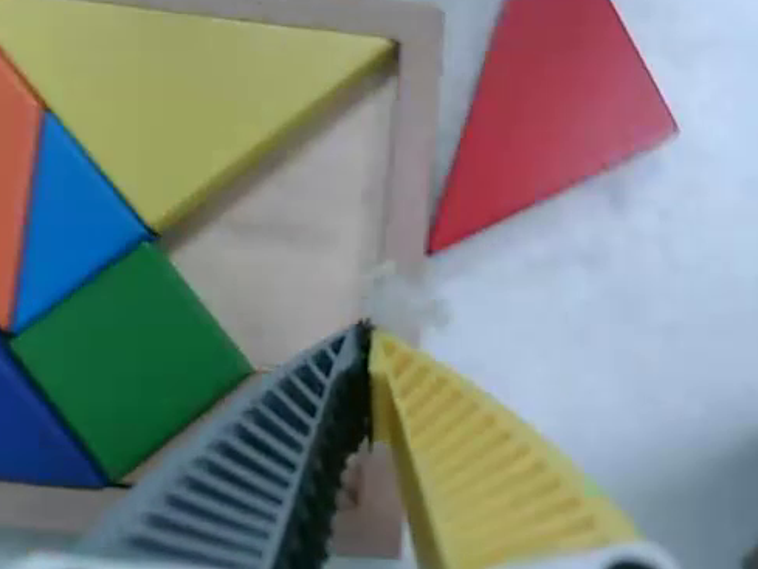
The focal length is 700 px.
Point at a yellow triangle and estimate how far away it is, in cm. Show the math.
Pixel: (174, 100)
Endpoints: (147, 224), (174, 13)
Apparent size = sqrt((174 - 147)^2 + (224 - 13)^2) = 213 px
Actual size: about 4.7 cm
Depth = focal length * actual size / apparent size = 700 * 4.7 / 213 = 15.4 cm
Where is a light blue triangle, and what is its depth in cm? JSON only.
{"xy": [81, 225], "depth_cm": 14.5}
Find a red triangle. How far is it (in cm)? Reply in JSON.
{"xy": [568, 101], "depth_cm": 16.4}
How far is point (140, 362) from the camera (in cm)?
14.3
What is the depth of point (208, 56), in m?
0.154
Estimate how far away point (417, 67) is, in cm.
15.8
